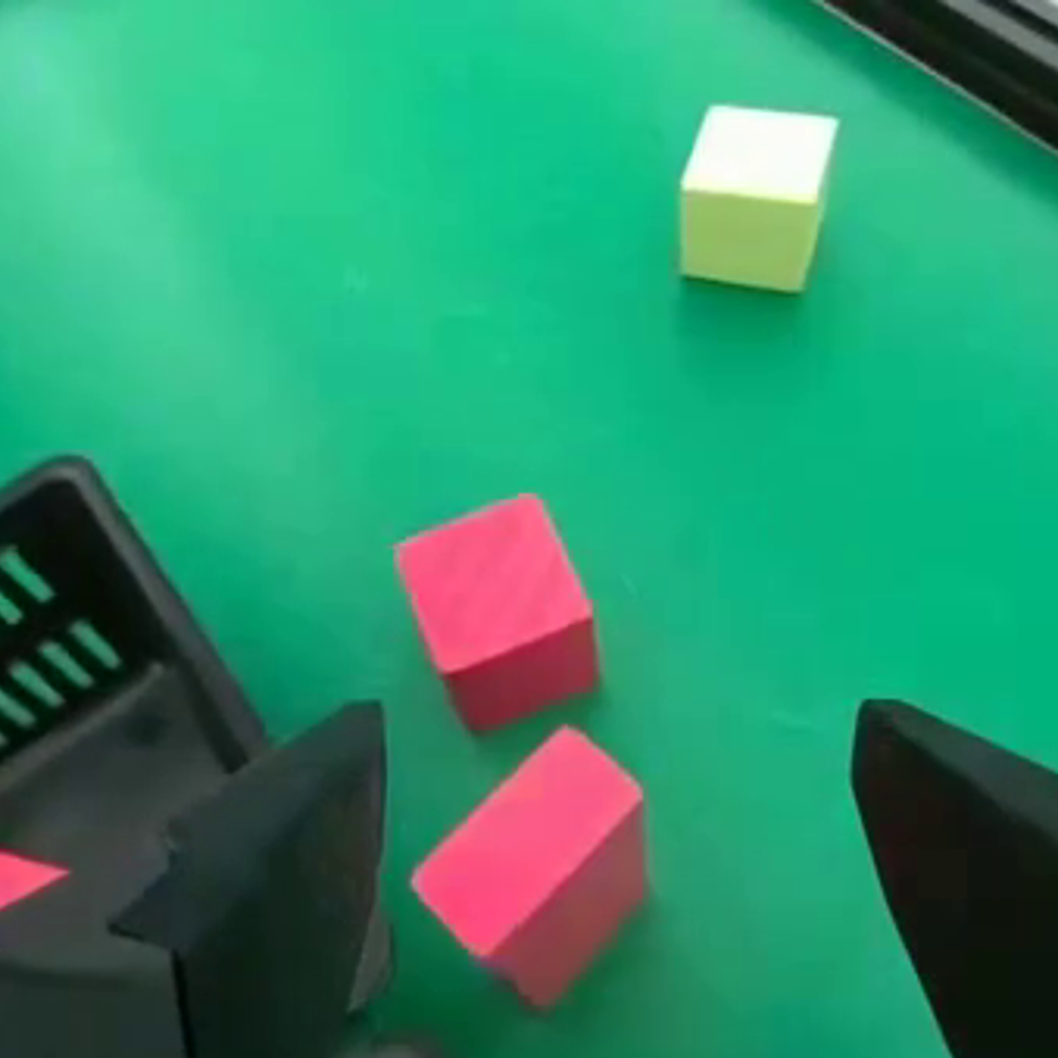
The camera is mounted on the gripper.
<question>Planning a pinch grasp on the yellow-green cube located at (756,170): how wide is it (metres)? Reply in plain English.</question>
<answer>The yellow-green cube located at (756,170) has a width of 0.032 m.</answer>
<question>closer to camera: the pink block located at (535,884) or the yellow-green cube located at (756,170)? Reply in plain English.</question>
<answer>From the camera's viewpoint, the closer of the pink block located at (535,884) and the yellow-green cube located at (756,170) is the pink block.</answer>
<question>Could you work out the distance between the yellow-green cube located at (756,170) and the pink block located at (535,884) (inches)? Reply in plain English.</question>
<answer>The 3D distance between the yellow-green cube located at (756,170) and the pink block located at (535,884) comes to 6.7 in.</answer>
